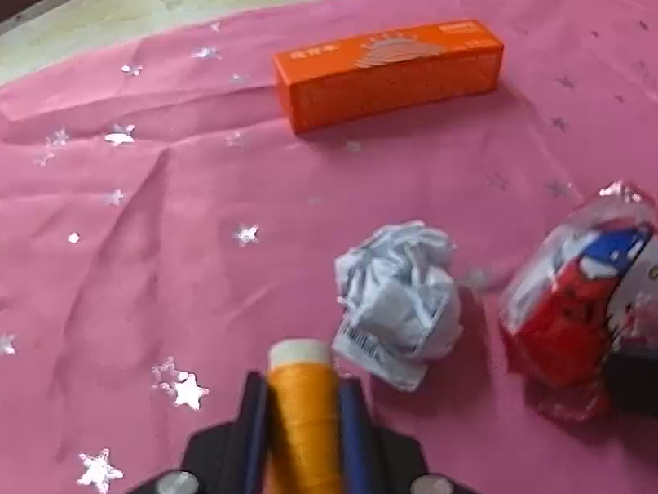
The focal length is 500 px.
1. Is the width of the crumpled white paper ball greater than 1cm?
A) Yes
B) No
A
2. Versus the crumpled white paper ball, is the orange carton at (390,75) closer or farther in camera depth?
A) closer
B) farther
B
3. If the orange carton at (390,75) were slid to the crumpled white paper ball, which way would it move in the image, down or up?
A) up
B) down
B
